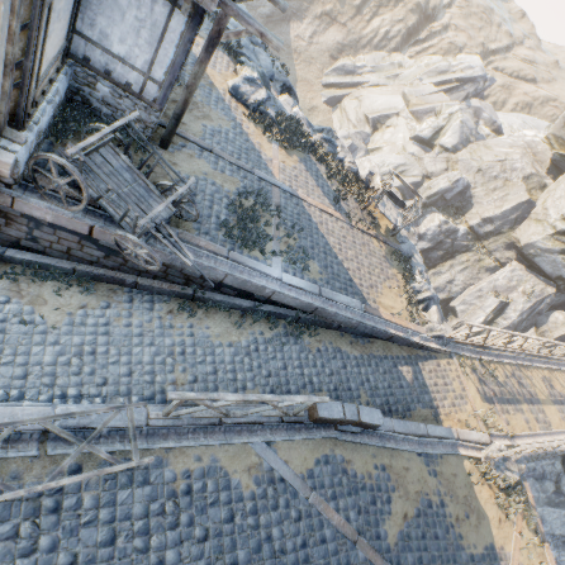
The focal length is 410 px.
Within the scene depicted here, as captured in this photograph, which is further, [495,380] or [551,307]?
[551,307]

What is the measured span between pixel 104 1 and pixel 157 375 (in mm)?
8212

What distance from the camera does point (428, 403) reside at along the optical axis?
1259 centimetres

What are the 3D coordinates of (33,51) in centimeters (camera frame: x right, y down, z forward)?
(-401, -374, 722)

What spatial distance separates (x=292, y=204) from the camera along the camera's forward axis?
13.9 metres

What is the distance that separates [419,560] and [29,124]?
12.4 metres

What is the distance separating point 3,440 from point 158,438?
226 centimetres

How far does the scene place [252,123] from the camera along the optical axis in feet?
50.3

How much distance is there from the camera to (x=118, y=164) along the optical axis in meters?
9.40

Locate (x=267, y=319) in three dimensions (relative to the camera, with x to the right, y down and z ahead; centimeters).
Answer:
(-39, 114, 1206)

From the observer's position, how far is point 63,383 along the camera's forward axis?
9.06 m

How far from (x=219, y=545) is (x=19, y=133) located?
8320 mm

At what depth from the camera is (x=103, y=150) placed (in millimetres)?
9293

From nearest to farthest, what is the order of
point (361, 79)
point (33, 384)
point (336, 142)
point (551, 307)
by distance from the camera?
point (33, 384)
point (336, 142)
point (551, 307)
point (361, 79)

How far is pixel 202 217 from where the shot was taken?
439 inches

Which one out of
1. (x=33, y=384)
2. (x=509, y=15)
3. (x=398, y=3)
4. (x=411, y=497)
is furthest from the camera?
(x=509, y=15)

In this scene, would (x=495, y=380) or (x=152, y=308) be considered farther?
(x=495, y=380)

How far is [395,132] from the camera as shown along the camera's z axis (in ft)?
127

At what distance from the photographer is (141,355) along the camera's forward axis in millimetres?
10036

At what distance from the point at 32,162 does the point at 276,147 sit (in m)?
8.77

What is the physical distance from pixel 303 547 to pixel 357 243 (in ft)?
33.2

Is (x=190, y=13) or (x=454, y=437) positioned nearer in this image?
(x=190, y=13)

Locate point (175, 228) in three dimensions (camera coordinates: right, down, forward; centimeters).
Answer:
(-255, -127, 1020)
